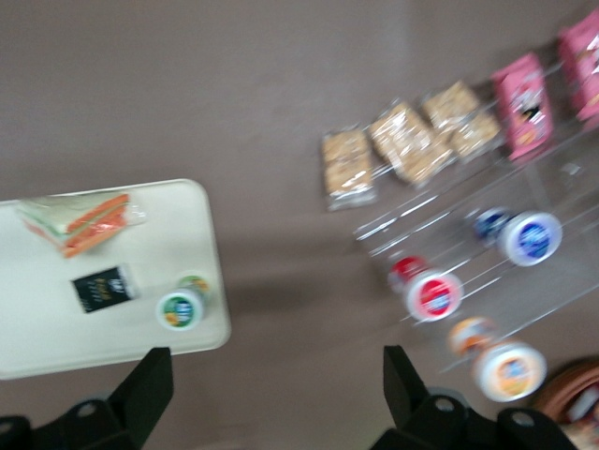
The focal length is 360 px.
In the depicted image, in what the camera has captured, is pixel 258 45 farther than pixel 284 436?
No

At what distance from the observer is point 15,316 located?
547 millimetres

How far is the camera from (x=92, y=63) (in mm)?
498

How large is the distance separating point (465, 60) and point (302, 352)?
0.509 meters

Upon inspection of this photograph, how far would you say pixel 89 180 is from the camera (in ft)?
1.713

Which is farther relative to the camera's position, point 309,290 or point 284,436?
point 284,436

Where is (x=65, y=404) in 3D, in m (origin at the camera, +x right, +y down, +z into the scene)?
(-0.385, 0.288, 0.576)

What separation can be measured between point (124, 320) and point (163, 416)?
177 millimetres

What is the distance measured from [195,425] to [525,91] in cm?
70.4

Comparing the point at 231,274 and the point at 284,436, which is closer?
the point at 231,274

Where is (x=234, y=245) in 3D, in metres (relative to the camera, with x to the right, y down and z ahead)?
(-0.105, 0.030, 0.549)

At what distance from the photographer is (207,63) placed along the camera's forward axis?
19.90 inches

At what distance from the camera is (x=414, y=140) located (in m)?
0.502

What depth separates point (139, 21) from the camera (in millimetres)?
493

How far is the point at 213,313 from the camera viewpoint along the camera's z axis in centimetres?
56.1

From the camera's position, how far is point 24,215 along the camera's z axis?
50.6 cm

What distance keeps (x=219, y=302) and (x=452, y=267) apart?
1.218ft

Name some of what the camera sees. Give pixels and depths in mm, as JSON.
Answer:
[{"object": "orange-lidded bottle", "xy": [507, 370], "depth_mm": 347}, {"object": "white lid", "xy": [182, 307], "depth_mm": 473}]
